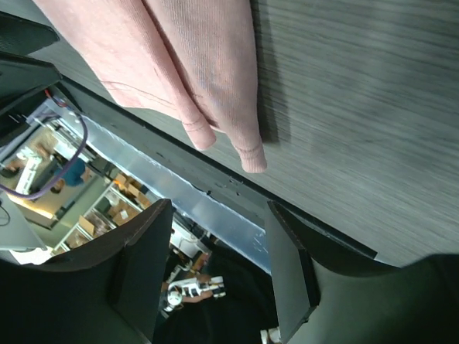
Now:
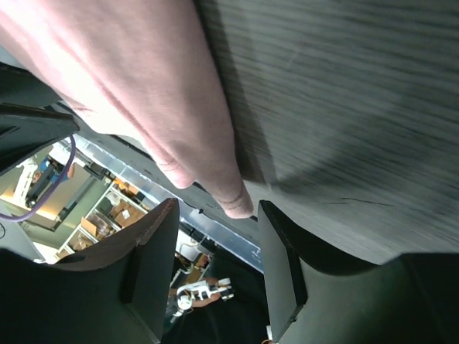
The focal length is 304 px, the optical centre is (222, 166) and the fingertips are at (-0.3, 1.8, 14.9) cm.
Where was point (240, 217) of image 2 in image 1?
[255, 171]
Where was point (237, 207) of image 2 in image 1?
[254, 158]
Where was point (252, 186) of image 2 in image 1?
[266, 147]
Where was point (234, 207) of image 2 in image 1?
[251, 157]
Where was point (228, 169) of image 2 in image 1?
[251, 116]
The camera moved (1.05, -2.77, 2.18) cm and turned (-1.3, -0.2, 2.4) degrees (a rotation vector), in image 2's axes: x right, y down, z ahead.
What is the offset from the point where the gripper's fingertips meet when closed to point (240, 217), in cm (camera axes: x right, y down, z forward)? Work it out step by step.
In image 1: (255, 171)
Lens distortion: small
Corrected for the turn = (255, 171) rotated by (1.3, 0.2, -2.4) degrees = (256, 163)
Shift in y = 163 − 217 = -54 px
Pixels from centre = 163 − 166 = -3 px
Depth = (focal length × move down − pixels from centre × move ahead) / shift = (304 × (-2.77) − (-3) × 2.18) / (-54) = (-842.08 − (-6.54)) / (-54) = -835.54 / (-54) = 15.5 cm
Right of the camera = (x − centre x) × depth / focal length = (240 − 222) × 15.5 / 304 = 0.9 cm
Down from the camera = (y − centre y) × depth / focal length = (217 − 166) × 15.5 / 304 = 2.6 cm
Offset = (right, down, depth) − fingertips = (0.9, 2.6, 15.5) − (-0.3, 1.8, 14.9) = (1.2, 0.8, 0.6) cm
Would closing now pinch that exact spot? yes
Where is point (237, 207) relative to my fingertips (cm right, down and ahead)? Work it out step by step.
In image 1: (254, 158)
Lens distortion: small
Corrected for the turn = (254, 158) rotated by (1.3, 0.2, -2.4) degrees = (255, 150)
Shift in y = 150 − 207 = -57 px
Pixels from centre = 150 − 166 = -16 px
Depth = (focal length × move down − pixels from centre × move ahead) / shift = (304 × (-2.77) − (-16) × 2.18) / (-57) = (-842.08 − (-34.88)) / (-57) = -807.2 / (-57) = 14.2 cm
Right of the camera = (x − centre x) × depth / focal length = (237 − 222) × 14.2 / 304 = 0.7 cm
Down from the camera = (y − centre y) × depth / focal length = (207 − 166) × 14.2 / 304 = 1.9 cm
Offset = (right, down, depth) − fingertips = (0.7, 1.9, 14.2) − (-0.3, 1.8, 14.9) = (1.0, 0.1, -0.7) cm
Would closing now pinch that exact spot? yes
